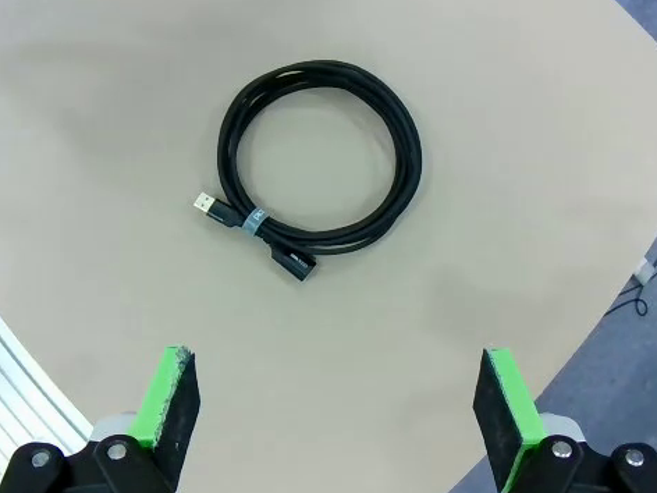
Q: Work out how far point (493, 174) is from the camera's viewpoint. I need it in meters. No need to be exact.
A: 0.38
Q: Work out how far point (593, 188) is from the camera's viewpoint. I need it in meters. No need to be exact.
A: 0.38
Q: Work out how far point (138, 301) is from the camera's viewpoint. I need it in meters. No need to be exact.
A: 0.37
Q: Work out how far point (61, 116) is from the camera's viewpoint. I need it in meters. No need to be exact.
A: 0.38
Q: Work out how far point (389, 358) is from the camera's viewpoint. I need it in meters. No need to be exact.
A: 0.37
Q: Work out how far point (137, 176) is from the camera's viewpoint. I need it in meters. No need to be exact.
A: 0.38
